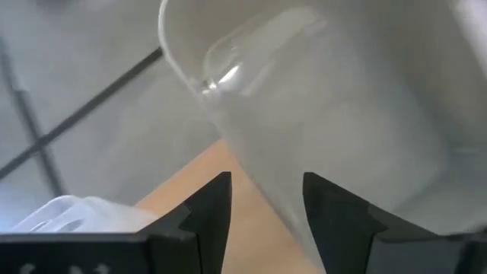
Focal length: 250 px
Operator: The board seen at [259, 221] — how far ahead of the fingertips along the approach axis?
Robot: 10.3cm.
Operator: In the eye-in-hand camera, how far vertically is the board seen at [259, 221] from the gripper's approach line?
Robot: It's 10.3cm down.
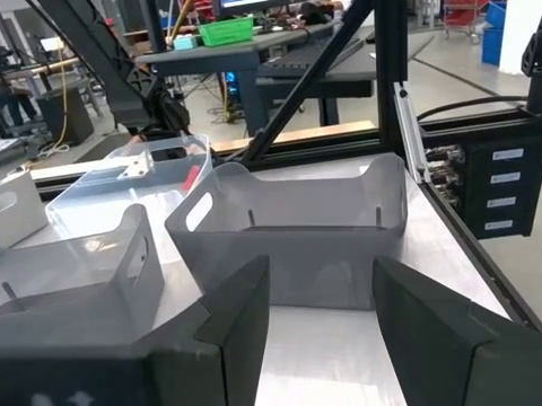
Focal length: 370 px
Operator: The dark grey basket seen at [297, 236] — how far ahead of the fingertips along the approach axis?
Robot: 15.6cm.
